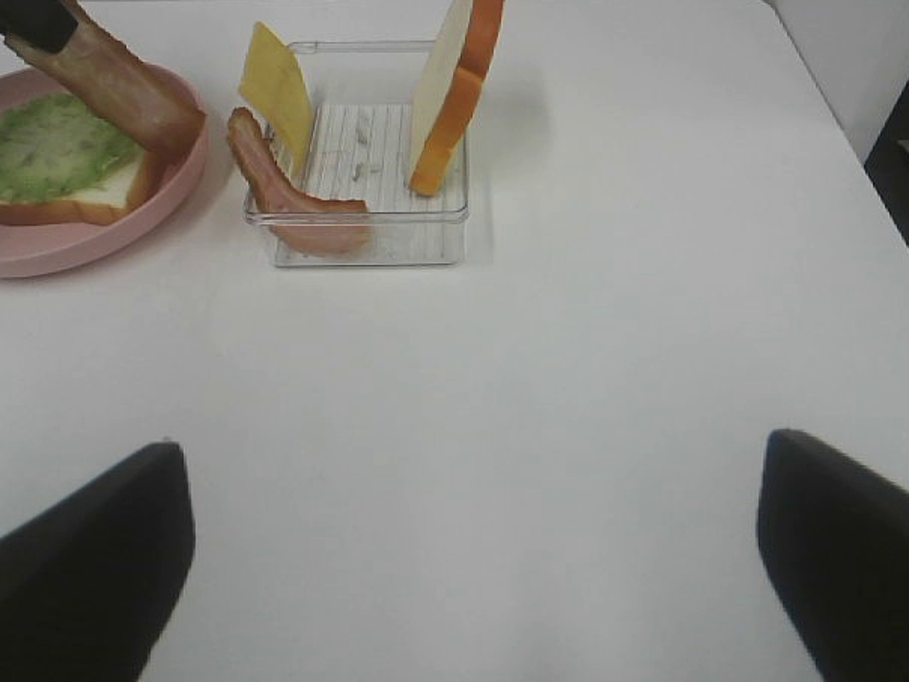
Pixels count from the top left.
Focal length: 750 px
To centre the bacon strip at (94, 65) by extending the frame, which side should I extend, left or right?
Left.
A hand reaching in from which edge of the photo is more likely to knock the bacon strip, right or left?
Left.
